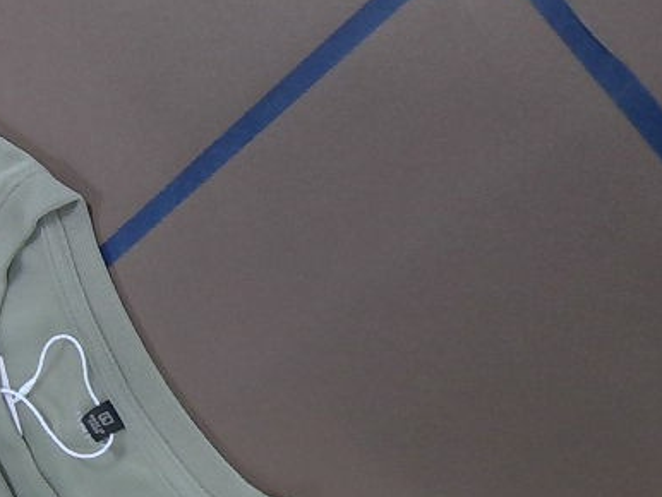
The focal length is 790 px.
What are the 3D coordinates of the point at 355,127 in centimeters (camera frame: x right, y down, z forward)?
(0.9, -4.5, 30.0)

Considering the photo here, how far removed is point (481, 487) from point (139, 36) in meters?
0.223

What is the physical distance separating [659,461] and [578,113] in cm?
11.7

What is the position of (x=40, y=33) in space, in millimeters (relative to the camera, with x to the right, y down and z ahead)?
(-128, -95, 348)

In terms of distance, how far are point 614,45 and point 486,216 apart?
0.222ft

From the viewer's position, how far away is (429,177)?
29.0cm

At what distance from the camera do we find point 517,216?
28.0cm

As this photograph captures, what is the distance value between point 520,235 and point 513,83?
2.06 inches

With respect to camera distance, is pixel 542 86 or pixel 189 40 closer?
pixel 542 86

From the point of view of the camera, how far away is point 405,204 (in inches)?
11.51

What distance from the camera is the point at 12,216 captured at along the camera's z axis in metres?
0.342

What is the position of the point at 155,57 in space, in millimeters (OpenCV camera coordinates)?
(-73, -79, 329)

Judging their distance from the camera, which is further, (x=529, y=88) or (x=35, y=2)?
(x=35, y=2)

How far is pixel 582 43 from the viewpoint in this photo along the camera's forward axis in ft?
0.907

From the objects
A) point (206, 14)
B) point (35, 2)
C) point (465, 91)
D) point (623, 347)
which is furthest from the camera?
point (35, 2)

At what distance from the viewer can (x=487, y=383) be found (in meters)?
0.280

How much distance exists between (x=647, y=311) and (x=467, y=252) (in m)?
0.060

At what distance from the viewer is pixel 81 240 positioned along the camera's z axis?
1.088ft

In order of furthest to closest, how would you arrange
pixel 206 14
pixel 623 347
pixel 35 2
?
pixel 35 2 → pixel 206 14 → pixel 623 347

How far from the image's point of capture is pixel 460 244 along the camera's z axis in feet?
0.937

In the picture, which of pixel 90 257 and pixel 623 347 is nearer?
pixel 623 347

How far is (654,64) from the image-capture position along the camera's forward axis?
10.60 inches

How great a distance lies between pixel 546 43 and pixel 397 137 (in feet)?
0.190
